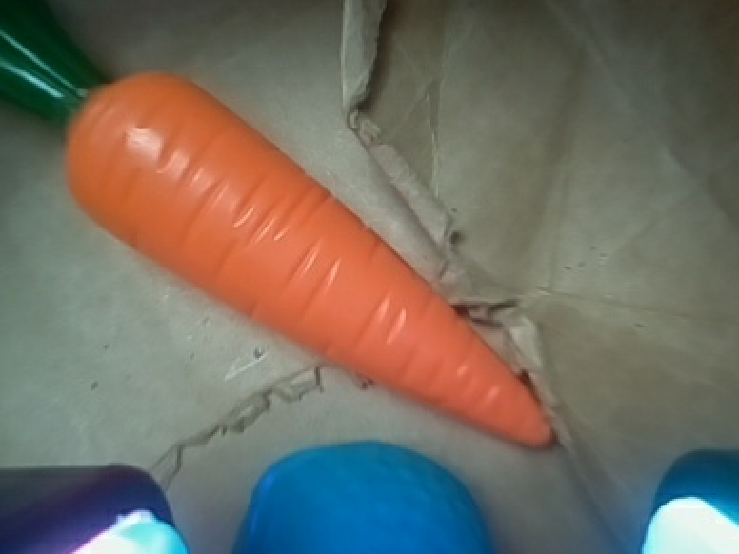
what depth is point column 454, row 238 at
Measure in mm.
Approximately 114 mm.

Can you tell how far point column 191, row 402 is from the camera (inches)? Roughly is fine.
Approximately 5 in.

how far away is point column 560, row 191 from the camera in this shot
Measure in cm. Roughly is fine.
Approximately 12 cm.

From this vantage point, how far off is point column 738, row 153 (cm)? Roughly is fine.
Approximately 12 cm.

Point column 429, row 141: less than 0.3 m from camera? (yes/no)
Yes.

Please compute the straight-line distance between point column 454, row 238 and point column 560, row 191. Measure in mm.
Approximately 26 mm.

